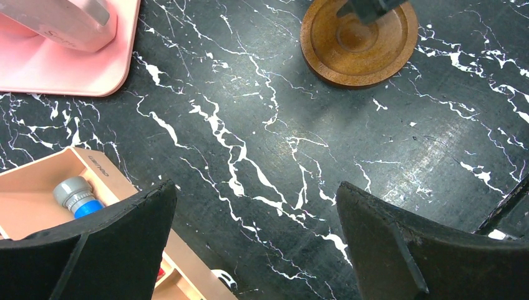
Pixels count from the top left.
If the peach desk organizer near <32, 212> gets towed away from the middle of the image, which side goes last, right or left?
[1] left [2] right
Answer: 2
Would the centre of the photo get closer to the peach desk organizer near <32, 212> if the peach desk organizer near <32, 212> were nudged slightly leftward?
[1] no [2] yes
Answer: 1
